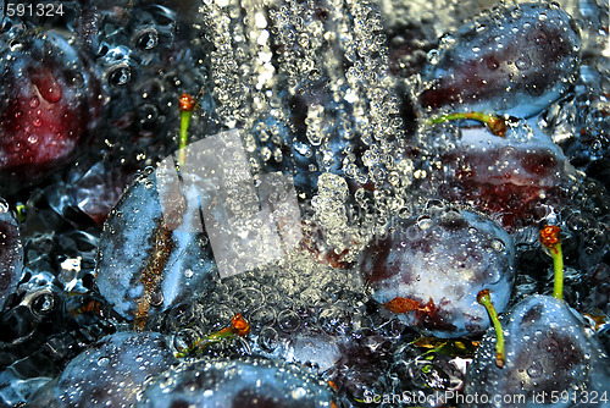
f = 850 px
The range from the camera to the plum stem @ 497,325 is 230 millimetres.
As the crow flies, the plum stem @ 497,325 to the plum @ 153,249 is 99 millimetres.
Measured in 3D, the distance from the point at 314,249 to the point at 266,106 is 50 millimetres.
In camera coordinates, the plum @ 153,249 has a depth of 247 millimetres.
